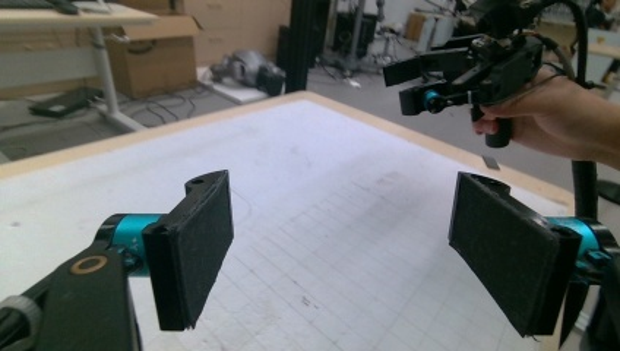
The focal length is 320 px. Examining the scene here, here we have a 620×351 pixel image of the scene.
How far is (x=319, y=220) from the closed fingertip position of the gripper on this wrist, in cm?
24.8

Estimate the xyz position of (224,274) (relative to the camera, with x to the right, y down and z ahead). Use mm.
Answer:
(-76, 87, 280)

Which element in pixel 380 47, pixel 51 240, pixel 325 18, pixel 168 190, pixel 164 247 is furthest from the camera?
pixel 380 47

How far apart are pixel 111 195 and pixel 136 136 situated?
0.177 meters

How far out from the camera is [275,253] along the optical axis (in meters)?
0.307

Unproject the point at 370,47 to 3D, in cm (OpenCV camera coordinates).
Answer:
(80.4, -170.9, 422.2)

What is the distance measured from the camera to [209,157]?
443 mm

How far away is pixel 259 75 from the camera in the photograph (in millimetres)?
2509

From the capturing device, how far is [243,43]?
3.062 meters

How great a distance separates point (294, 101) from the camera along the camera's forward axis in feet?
2.295

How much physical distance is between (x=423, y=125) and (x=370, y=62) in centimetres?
159.2

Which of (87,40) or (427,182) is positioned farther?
(87,40)

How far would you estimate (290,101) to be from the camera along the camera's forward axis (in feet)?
2.313

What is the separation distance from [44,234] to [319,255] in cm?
25.9

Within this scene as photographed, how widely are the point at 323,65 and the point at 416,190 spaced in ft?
11.716

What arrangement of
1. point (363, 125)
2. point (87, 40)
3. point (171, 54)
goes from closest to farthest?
point (363, 125), point (87, 40), point (171, 54)

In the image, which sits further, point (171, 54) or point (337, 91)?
point (337, 91)

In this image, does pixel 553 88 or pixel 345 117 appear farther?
pixel 345 117

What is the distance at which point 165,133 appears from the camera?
1.720ft

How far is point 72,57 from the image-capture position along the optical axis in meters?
1.588

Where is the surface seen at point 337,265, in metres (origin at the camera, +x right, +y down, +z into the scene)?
(0.026, 0.086, 0.304)

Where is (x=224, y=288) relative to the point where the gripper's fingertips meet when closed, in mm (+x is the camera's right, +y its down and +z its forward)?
(-82, 88, 153)

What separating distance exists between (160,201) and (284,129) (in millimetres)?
256

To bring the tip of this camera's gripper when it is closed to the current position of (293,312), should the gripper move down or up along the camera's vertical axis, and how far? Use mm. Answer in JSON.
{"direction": "down", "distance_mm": 103}

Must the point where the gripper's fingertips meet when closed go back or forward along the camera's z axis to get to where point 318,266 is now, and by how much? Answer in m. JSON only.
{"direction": "forward", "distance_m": 0.186}

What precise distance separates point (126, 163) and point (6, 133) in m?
1.850

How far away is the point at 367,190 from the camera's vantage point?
0.419 metres
